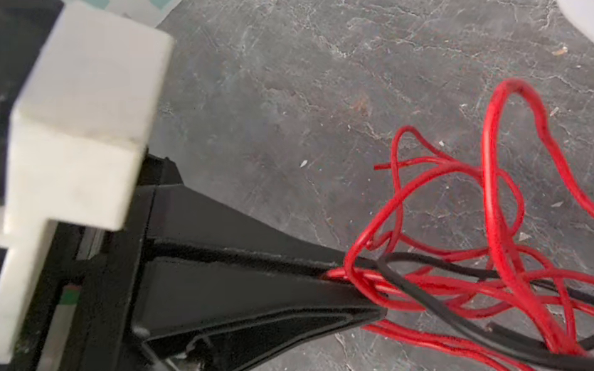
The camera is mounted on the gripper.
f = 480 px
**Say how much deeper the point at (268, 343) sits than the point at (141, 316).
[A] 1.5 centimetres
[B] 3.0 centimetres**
B

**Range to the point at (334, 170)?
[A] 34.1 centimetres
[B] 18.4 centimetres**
A

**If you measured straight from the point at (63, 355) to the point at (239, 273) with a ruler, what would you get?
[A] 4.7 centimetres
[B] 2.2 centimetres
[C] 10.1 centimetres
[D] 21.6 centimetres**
A

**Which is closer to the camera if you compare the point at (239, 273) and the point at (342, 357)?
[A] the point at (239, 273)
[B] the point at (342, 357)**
A

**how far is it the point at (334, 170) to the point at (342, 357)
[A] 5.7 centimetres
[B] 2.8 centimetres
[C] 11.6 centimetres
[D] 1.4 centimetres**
C

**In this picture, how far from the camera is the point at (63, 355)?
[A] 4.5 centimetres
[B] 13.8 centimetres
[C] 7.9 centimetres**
B

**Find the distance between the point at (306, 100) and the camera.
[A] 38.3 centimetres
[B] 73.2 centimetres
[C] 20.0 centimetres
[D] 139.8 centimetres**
A

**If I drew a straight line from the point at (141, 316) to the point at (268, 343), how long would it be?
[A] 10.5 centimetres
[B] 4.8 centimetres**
B

